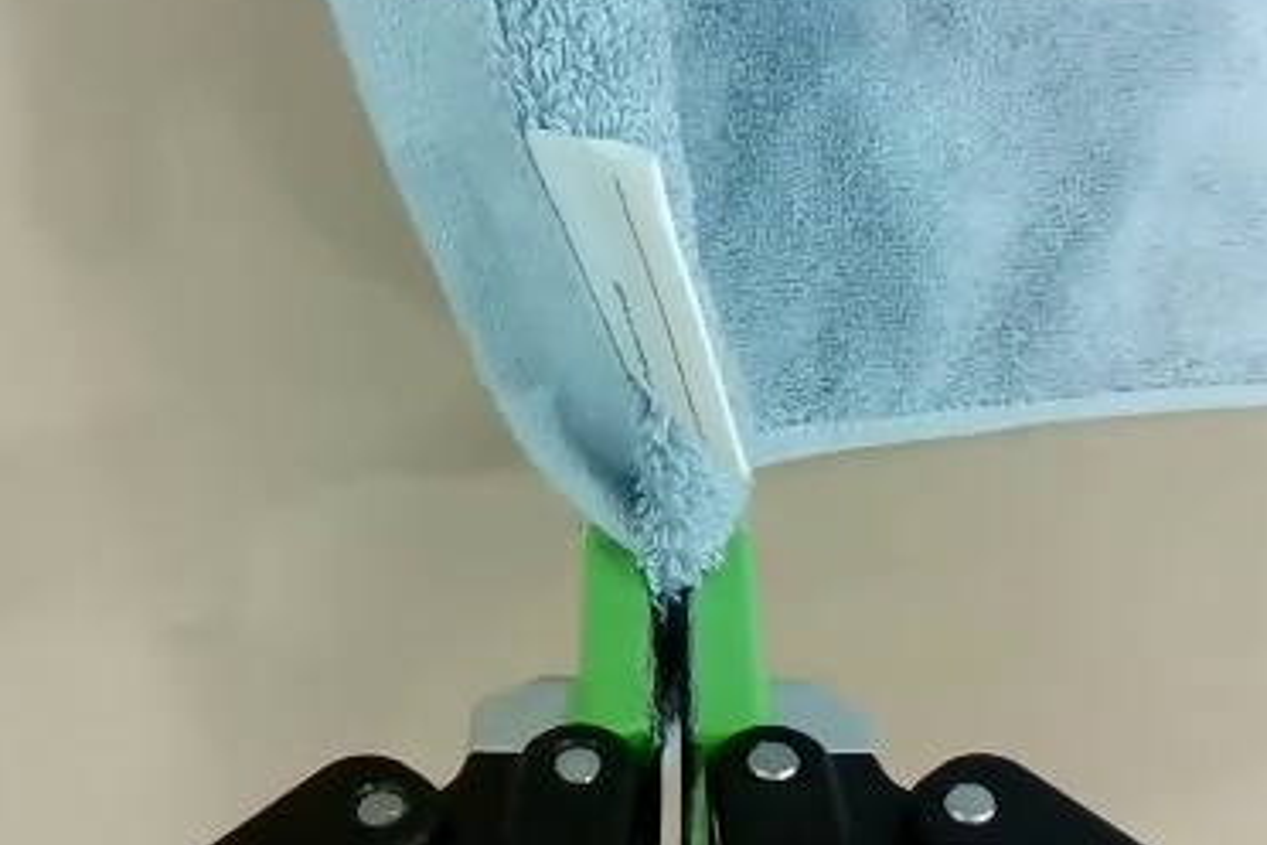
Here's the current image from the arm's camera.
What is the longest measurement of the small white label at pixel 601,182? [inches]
About 1.5 in.
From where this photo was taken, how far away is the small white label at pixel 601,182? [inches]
Somewhere near 5.0 in.
